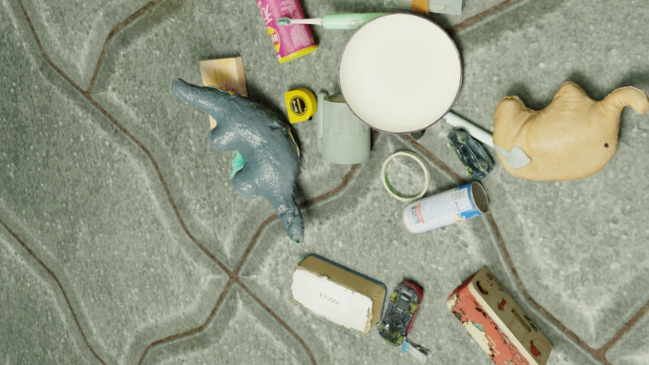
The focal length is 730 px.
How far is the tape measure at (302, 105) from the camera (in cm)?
128.1
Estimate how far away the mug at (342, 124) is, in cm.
123.1
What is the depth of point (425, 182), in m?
1.22
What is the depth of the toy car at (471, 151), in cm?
113.9
